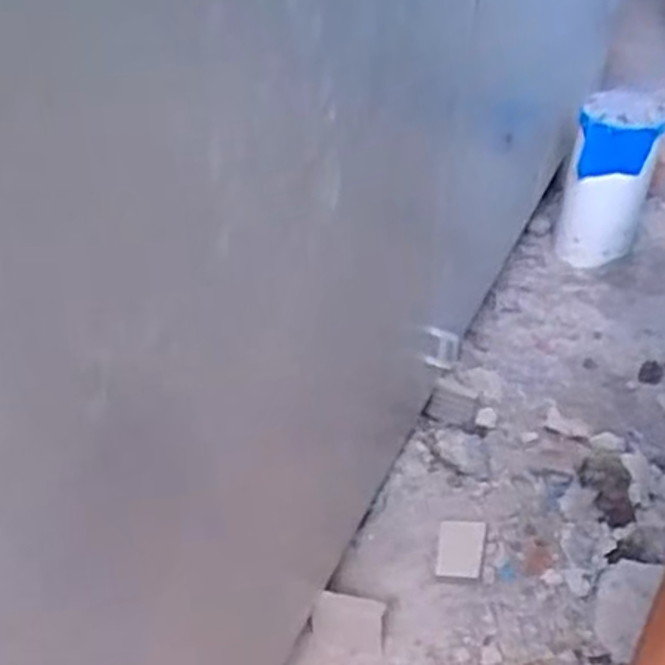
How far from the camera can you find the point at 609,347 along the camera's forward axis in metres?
0.851

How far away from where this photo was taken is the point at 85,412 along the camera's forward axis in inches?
21.59

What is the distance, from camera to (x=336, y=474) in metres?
0.651

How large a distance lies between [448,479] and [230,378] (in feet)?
0.600

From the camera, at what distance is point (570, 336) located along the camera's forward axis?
86.0cm

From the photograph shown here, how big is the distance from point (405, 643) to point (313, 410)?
0.551ft

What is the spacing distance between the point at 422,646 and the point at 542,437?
0.711 feet

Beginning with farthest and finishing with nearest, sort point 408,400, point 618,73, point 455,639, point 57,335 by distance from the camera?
1. point 618,73
2. point 408,400
3. point 455,639
4. point 57,335

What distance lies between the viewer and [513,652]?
562mm

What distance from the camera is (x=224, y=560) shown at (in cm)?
63.3

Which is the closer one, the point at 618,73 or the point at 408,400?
the point at 408,400

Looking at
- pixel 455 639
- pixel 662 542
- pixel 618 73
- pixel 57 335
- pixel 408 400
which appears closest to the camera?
pixel 57 335

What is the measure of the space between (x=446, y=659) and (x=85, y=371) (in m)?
0.279

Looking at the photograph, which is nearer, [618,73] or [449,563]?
[449,563]

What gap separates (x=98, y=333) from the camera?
0.523 meters

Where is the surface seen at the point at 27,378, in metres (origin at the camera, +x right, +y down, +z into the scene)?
(-0.177, 0.027, 0.530)

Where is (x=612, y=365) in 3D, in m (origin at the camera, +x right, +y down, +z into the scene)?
(0.250, 0.030, 0.832)

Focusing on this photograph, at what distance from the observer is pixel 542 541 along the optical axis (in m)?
0.621

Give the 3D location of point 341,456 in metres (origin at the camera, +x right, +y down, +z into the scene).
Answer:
(0.006, 0.089, 0.655)

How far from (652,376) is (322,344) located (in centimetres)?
34.7

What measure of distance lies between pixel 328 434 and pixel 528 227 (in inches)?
15.55

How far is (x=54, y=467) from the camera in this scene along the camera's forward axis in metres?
0.558

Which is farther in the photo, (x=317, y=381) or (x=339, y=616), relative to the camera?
(x=317, y=381)
